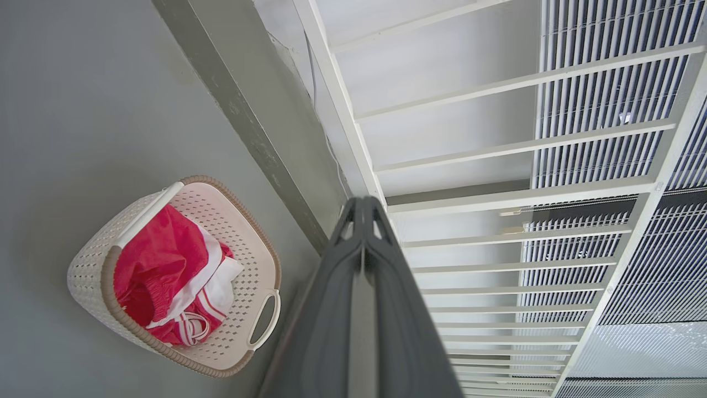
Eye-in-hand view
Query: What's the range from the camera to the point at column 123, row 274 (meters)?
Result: About 0.342 m
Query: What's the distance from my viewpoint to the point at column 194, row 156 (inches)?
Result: About 22.0 in
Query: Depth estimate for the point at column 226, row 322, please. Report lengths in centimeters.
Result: About 50.0 cm
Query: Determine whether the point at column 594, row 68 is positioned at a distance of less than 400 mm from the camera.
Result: No
